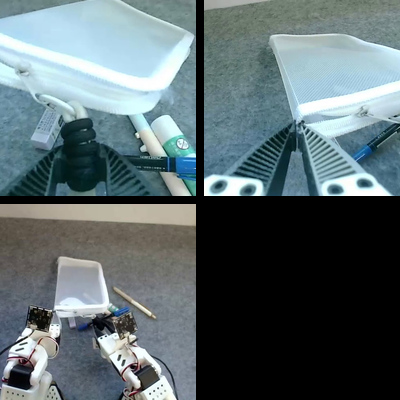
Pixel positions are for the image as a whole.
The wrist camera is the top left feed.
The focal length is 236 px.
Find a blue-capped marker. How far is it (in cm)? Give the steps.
Location: (183, 165)
Edge pixels: (182, 177), (183, 157)
Size in pixels = √((183 - 182)² + (177 - 157)²) = 20 px
True size ≈ 1.4 cm
Distance = focal length · true size / size in pixels = 236 · 1.4 / 20 = 16.5 cm
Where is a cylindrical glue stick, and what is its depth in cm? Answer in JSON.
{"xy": [175, 140], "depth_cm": 18.5}
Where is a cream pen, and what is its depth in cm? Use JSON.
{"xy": [147, 135], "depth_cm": 19.7}
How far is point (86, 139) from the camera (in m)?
0.117
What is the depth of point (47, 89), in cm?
14.2
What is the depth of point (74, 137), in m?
0.116
